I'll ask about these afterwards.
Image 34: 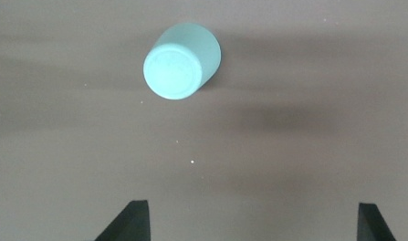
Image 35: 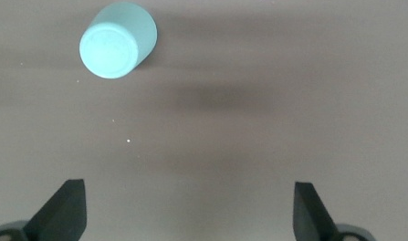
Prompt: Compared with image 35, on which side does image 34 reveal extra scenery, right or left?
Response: Left

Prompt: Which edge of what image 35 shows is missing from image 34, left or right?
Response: Right

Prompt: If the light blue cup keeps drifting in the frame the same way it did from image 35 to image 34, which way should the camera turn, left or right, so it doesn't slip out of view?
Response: Right

